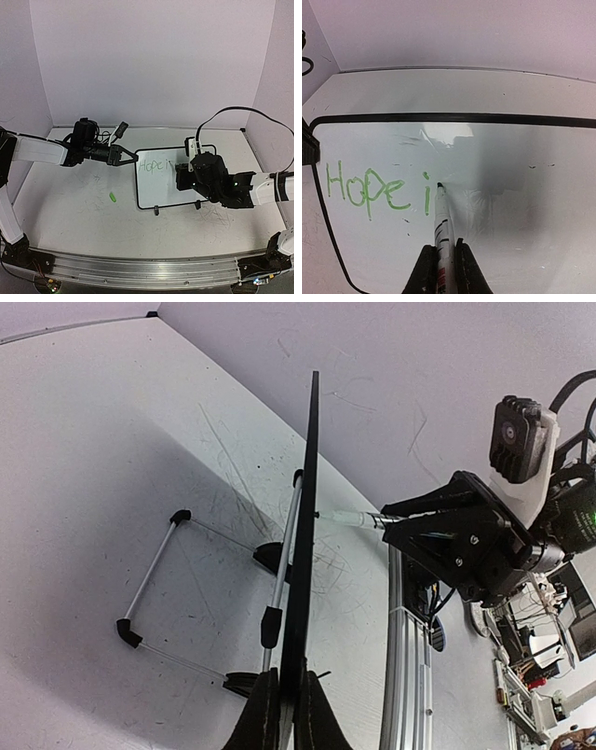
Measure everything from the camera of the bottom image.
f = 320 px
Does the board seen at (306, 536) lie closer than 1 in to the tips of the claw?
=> no
